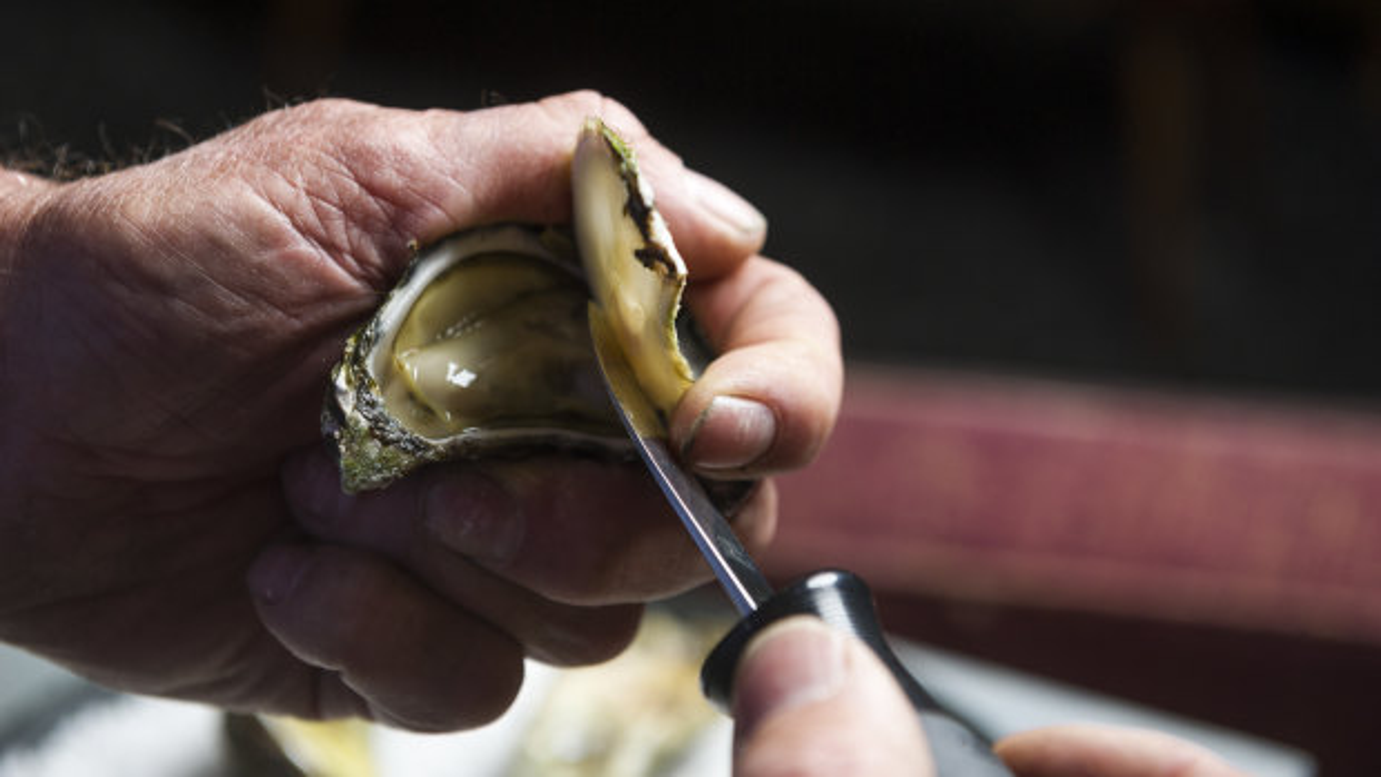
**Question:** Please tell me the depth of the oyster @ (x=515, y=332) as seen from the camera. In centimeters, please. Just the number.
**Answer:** 28.6

